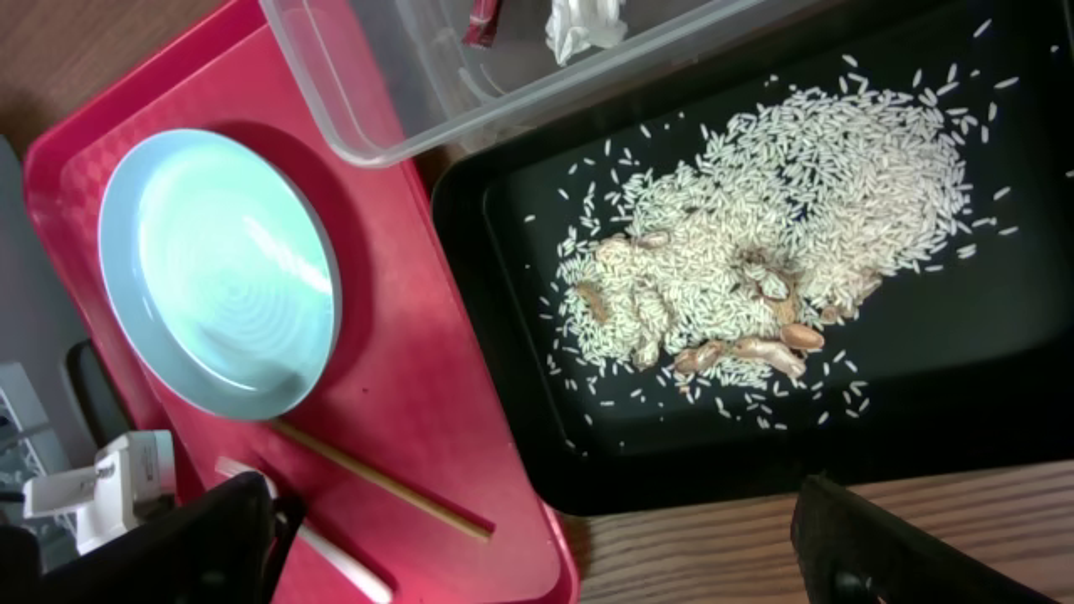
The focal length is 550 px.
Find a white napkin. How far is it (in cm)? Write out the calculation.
Pixel: (583, 26)
Edges: (547, 33), (625, 33)
Size in pixels = 625 - 547 = 78 px
Real size ≈ 3.4 cm
Depth = focal length · real size / size in pixels = 550 · 3.4 / 78 = 24.0 cm
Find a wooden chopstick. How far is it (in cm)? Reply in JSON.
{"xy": [464, 525], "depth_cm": 34.7}
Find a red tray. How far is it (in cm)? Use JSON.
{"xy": [400, 405], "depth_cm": 34.0}
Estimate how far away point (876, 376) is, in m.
0.252
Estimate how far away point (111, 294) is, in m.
0.366
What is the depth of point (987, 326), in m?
0.233
